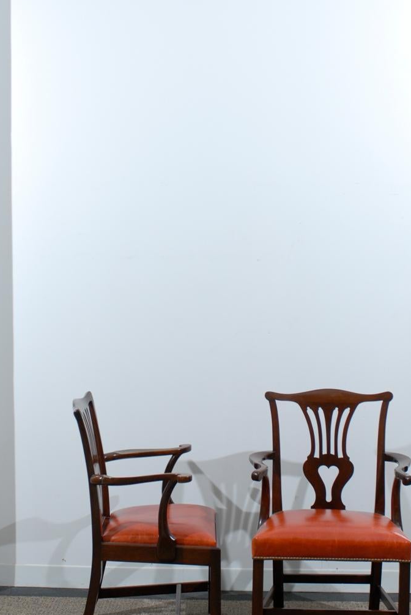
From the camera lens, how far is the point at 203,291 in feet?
11.9

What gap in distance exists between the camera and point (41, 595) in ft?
11.9

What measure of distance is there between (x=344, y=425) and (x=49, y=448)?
135 cm

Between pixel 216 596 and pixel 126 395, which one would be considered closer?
pixel 216 596

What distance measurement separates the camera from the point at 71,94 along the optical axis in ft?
11.8

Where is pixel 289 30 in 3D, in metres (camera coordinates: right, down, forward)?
(0.38, -1.26, 3.52)

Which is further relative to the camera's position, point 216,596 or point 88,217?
point 88,217

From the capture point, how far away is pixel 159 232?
3.61m

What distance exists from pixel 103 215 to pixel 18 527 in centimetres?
148

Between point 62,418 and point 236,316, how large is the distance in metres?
0.93

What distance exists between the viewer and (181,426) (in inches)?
144

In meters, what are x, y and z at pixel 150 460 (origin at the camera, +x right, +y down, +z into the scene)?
(-0.25, 0.69, 3.66)

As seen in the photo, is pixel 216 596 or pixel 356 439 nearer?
pixel 216 596

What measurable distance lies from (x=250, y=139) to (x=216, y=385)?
3.71ft

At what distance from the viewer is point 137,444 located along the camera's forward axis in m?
3.66

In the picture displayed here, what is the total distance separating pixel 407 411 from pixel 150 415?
1.17 meters

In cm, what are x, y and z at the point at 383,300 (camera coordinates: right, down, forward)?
(81, -3, 359)

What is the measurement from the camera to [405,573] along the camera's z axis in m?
2.93

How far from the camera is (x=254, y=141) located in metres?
3.56

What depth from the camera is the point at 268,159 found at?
3565mm

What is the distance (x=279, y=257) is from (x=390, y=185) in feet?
1.97
